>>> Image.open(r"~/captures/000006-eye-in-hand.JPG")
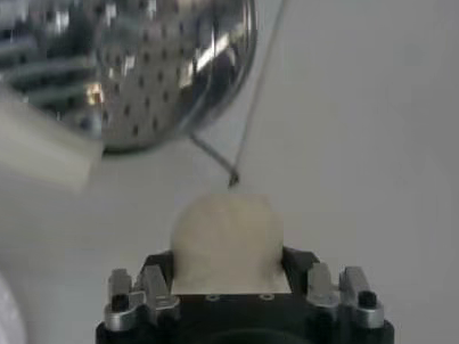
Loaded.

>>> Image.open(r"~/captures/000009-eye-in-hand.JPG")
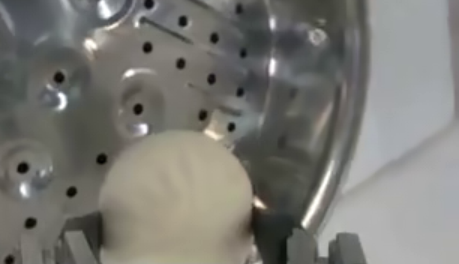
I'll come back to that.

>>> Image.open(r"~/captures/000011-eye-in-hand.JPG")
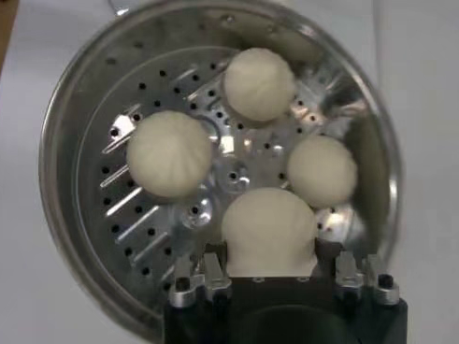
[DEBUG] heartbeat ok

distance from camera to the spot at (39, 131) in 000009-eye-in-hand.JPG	25.0 cm
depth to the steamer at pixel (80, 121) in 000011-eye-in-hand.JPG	26.4 cm
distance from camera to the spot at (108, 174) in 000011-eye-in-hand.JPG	28.6 cm
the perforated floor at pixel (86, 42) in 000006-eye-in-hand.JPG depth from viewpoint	35.8 cm
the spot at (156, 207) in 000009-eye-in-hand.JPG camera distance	23.4 cm
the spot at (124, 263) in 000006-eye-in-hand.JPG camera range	50.6 cm
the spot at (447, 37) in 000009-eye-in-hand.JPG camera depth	68.6 cm
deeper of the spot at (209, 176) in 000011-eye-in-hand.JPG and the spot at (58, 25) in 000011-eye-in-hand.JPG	The spot at (58, 25) in 000011-eye-in-hand.JPG
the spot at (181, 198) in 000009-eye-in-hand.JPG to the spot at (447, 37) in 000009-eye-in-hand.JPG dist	56.6 cm
